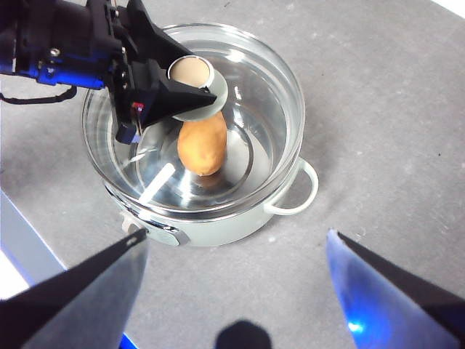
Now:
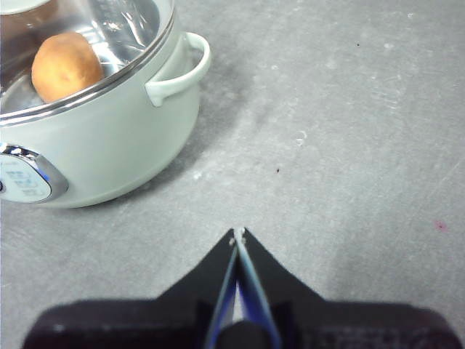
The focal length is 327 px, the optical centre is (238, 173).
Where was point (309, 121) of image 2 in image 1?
[371, 220]
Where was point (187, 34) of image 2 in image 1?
[304, 162]
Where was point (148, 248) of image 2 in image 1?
[225, 287]
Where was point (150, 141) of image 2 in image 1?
[251, 226]
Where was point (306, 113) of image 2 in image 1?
[371, 212]
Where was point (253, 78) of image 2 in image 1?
[339, 159]
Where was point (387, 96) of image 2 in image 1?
[443, 219]
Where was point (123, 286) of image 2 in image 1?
[204, 309]
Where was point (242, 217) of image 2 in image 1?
[296, 287]
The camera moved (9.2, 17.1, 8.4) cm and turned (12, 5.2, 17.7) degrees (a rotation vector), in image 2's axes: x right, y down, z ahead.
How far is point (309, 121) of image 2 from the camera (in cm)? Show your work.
Same point in image 1: (371, 220)
Lens distortion: small
Corrected for the turn = (371, 220) rotated by (-12, -5.2, -17.7) degrees = (361, 250)
Disparity in y = 250 − 121 = 129 px
Pixels from centre = 250 − 173 = 77 px
Depth = (focal length × move down − pixels from centre × move ahead) / disparity = (327 × 17.1 − 77 × 8.4) / 129 = (5591.7 − 646.8) / 129 = 4944.9 / 129 = 38.3 cm
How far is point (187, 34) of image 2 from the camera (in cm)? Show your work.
Same point in image 1: (304, 162)
Lens distortion: small
Corrected for the turn = (304, 162) rotated by (-12, -5.2, -17.7) degrees = (278, 215)
Disparity in y = 215 − 34 = 181 px
Pixels from centre = 215 − 173 = 42 px
Depth = (focal length × move down − pixels from centre × move ahead) / disparity = (327 × 17.1 − 42 × 8.4) / 181 = (5591.7 − 352.8) / 181 = 5238.9 / 181 = 28.9 cm
